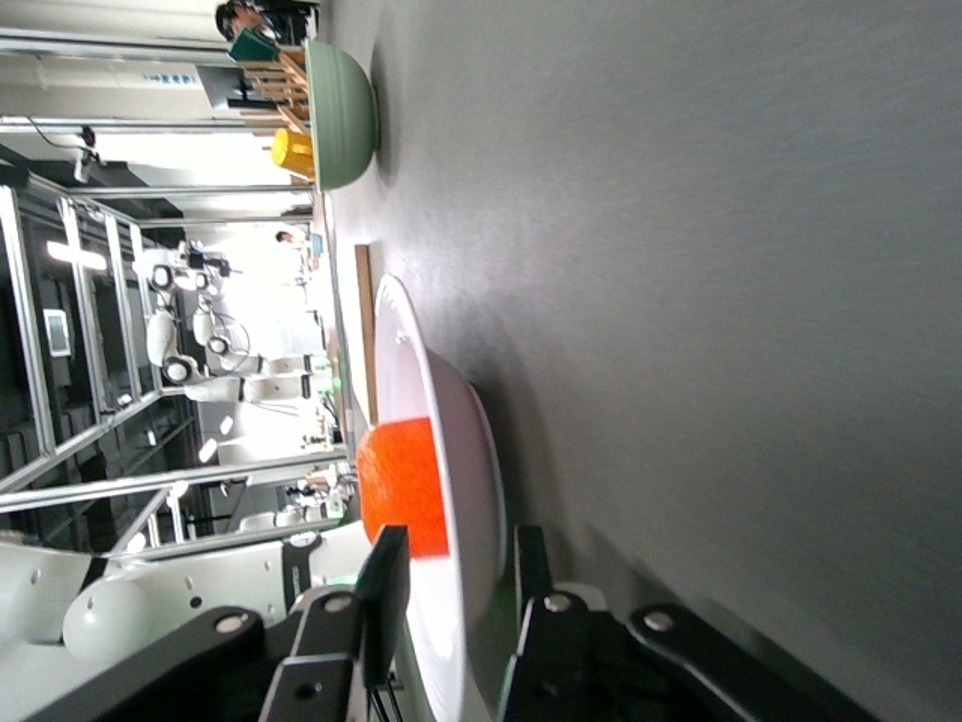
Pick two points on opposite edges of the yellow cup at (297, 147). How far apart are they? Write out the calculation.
True size ~ 6.5 cm
Opposite edges: (289, 171), (302, 134)
Apparent size = sqrt((302 - 289)**2 + (171 - 134)**2) = 39 px
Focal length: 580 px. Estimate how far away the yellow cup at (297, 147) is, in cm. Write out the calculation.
Distance from the camera = focal length * true size / apparent size = 580 * 6.5 / 39 = 96.7 cm
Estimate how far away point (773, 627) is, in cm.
10.5
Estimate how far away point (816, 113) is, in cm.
8.6
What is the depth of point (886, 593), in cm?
8.3
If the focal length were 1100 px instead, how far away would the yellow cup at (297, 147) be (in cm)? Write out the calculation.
Distance from the camera = focal length * true size / apparent size = 1100 * 6.5 / 39 = 183.3 cm
